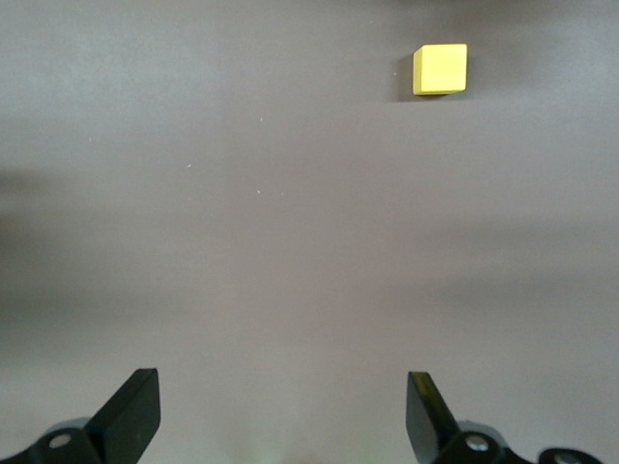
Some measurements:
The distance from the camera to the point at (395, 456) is 0.639 meters.
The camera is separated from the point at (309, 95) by 0.523 meters.
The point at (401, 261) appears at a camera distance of 0.569 meters.
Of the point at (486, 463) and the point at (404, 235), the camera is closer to the point at (486, 463).
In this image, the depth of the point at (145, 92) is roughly 0.527 meters.
